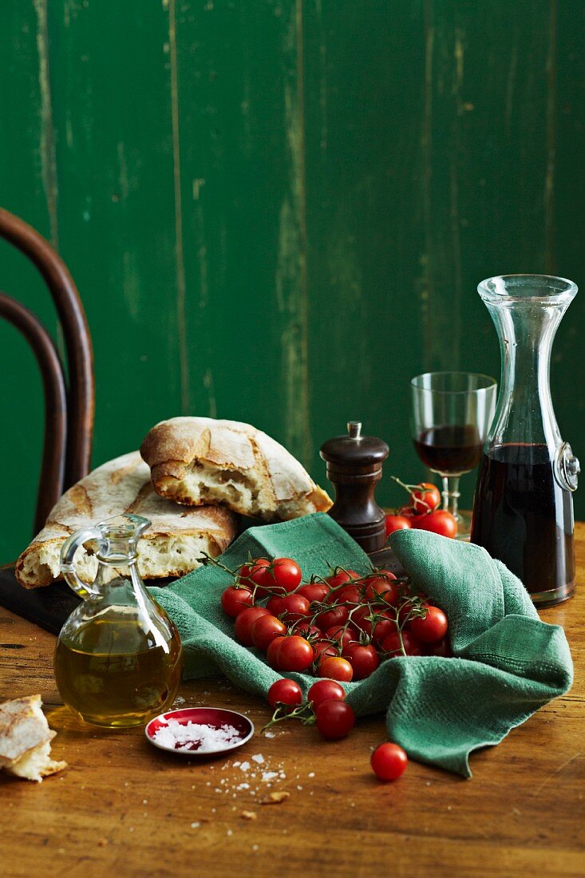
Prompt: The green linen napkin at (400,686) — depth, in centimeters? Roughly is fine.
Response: about 109 cm

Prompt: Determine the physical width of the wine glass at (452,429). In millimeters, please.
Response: about 74 mm

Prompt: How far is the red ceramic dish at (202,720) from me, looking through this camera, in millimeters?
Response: about 1096 mm

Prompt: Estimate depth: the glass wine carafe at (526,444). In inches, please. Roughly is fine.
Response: about 50 in

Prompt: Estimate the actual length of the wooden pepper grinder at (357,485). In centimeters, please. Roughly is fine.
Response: about 13 cm

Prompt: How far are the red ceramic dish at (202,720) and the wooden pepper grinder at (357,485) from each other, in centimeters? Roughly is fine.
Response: about 35 cm

